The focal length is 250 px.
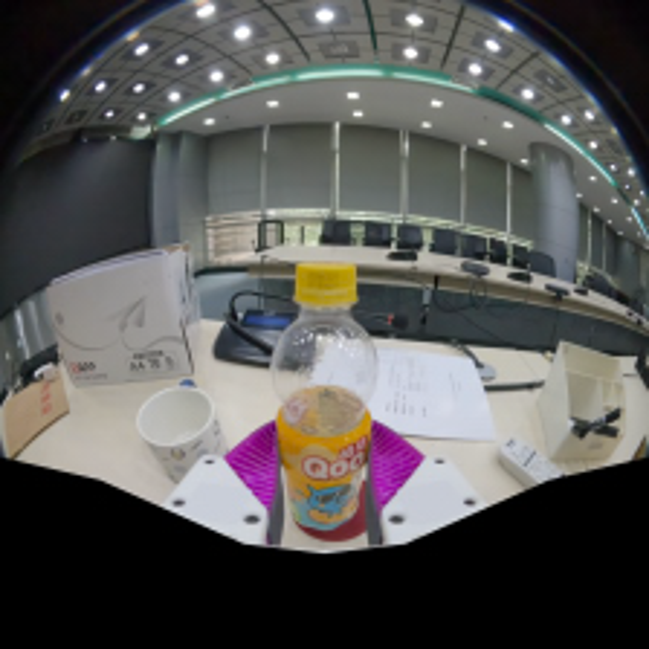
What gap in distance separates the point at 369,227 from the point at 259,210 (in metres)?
2.209

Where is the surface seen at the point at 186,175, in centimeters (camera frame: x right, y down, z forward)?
(-254.2, -273.7, 353.6)

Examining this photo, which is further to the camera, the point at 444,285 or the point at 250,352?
the point at 444,285

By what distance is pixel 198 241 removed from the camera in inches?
171.69

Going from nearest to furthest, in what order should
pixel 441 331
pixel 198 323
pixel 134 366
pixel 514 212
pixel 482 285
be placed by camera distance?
pixel 134 366 → pixel 198 323 → pixel 482 285 → pixel 441 331 → pixel 514 212

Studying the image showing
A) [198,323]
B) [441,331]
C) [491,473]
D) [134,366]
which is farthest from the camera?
[441,331]

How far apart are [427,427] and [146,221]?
4.809 meters

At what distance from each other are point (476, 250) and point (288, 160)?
4.196 m

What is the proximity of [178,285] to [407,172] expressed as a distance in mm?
5241

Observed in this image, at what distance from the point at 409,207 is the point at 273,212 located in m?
2.743

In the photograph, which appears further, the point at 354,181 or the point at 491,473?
the point at 354,181

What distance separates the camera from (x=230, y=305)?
19.75 inches

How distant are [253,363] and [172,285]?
7.92 inches

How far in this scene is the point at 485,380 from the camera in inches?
15.73

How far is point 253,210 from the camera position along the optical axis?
4.610m

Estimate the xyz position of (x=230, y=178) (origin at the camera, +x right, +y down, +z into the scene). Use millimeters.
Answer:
(-1937, -2986, 4309)

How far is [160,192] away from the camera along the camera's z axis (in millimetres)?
3206

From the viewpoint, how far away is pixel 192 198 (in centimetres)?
387.8

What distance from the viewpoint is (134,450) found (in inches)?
9.14

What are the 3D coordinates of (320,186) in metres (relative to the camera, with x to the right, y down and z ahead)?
(-0.090, -2.668, 4.436)

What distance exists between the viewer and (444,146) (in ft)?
12.759

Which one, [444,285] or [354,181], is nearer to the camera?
[444,285]

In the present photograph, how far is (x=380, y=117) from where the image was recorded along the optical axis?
3303 millimetres
